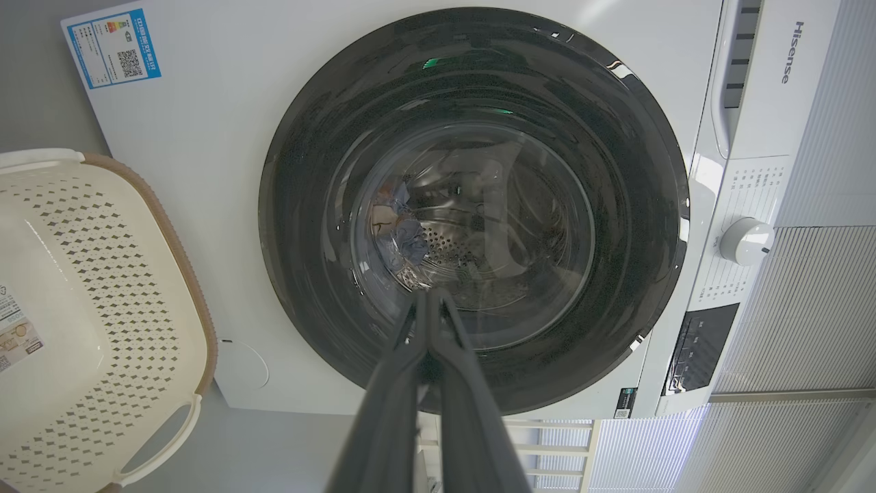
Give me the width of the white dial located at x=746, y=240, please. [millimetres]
47 mm.
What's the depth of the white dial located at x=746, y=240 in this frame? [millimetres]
339 mm.
